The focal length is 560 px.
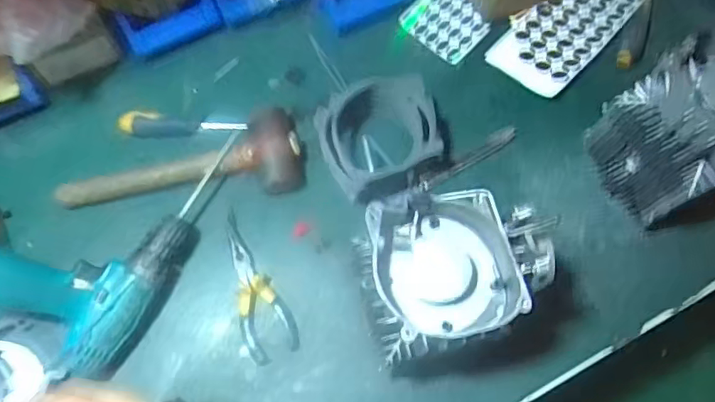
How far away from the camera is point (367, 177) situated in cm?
62.1

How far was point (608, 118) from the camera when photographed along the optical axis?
1.962 feet

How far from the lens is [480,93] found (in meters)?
0.72

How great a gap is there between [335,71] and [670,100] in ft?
1.26

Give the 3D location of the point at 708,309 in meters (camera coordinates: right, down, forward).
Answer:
(0.759, 0.234, 1.219)

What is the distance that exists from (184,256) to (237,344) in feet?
0.39

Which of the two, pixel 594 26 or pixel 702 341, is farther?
pixel 702 341

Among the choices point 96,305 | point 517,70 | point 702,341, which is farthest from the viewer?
point 702,341

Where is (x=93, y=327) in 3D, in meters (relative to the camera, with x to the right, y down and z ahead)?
(-0.270, 0.130, 0.578)

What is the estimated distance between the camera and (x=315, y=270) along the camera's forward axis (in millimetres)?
645

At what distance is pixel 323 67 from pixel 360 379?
38.5 cm

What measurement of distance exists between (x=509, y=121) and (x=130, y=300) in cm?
48.3

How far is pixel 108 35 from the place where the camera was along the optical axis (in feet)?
2.24

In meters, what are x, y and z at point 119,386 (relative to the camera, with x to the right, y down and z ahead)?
(-0.252, 0.196, 0.596)

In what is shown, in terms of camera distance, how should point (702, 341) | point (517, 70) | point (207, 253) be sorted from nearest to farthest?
point (207, 253)
point (517, 70)
point (702, 341)

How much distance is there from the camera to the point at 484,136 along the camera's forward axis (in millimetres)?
695

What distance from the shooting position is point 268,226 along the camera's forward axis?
0.67 meters

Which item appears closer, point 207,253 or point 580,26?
point 207,253

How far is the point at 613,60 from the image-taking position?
2.330 feet

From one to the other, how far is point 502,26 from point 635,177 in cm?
27.8

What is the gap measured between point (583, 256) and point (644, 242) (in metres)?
0.07

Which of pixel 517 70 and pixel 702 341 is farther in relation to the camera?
pixel 702 341

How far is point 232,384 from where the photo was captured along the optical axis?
0.61m
